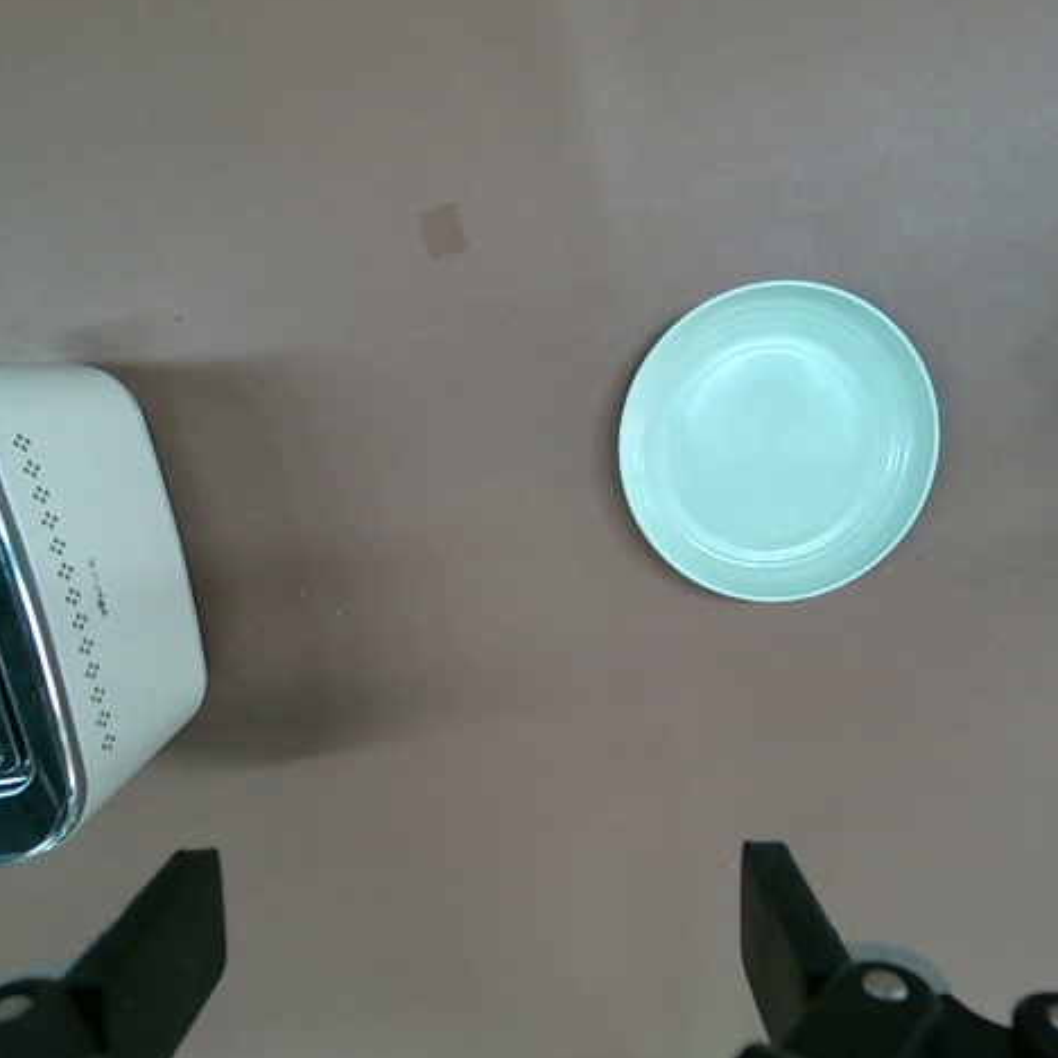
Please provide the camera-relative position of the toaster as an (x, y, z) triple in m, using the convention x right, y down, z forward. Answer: (-0.252, 0.059, 0.411)
